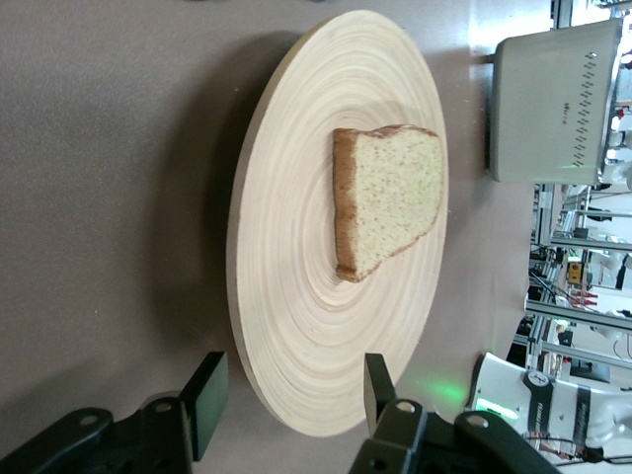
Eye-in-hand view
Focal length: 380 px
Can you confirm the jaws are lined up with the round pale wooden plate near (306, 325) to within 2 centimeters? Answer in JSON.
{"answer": true}
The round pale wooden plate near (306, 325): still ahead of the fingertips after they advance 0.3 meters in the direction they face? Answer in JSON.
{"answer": false}
